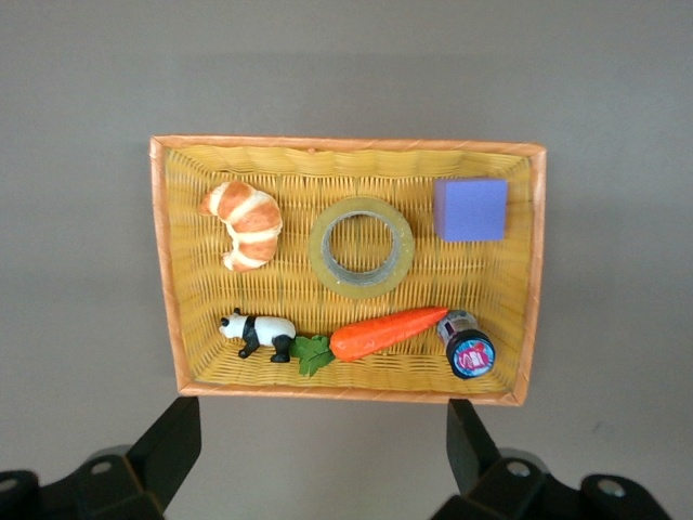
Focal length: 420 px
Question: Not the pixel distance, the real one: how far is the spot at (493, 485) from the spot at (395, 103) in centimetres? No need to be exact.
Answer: 43 centimeters

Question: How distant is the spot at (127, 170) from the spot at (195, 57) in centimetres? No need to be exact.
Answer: 15 centimeters

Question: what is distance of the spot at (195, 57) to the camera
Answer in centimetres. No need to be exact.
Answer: 46 centimeters

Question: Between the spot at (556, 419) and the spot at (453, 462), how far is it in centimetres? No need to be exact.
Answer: 49 centimeters

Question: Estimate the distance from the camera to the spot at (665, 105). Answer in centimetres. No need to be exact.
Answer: 46 centimeters

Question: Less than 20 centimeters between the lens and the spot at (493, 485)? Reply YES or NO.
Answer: YES

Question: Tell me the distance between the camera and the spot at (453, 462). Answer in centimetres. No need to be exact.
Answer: 14 centimeters

